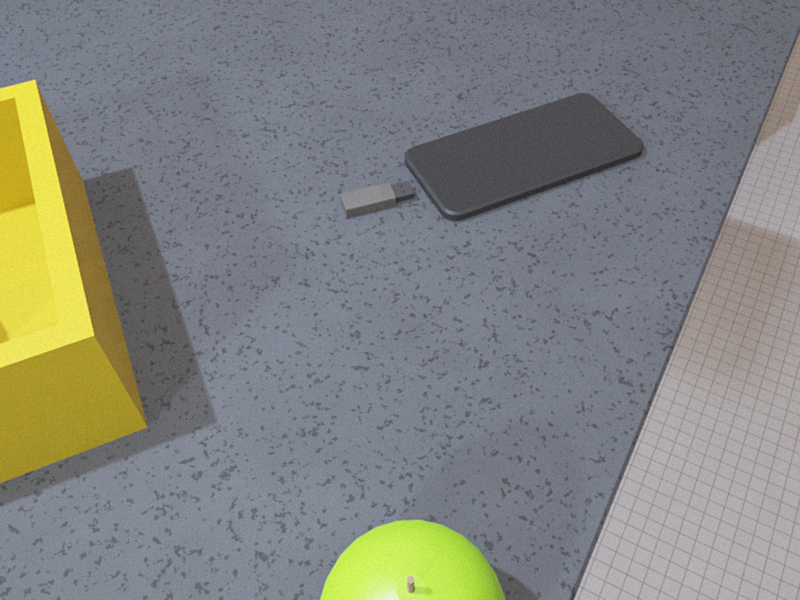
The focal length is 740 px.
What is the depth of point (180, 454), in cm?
34.9
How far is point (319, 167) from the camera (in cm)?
47.8
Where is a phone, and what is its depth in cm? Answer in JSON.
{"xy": [520, 155], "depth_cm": 46.7}
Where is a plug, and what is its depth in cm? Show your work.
Location: (375, 198)
Edge pixels: (342, 206), (412, 189)
Size in the image = √((412 - 342)² + (206 - 189)²) = 72 px
Physical size ≈ 4.5 cm
Depth = focal length · physical size / size in the image = 740 · 4.5 / 72 = 46.2 cm
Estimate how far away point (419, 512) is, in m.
0.327
